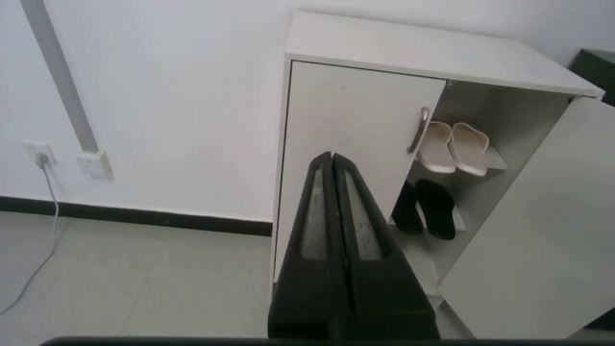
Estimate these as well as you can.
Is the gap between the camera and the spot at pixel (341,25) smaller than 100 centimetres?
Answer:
yes
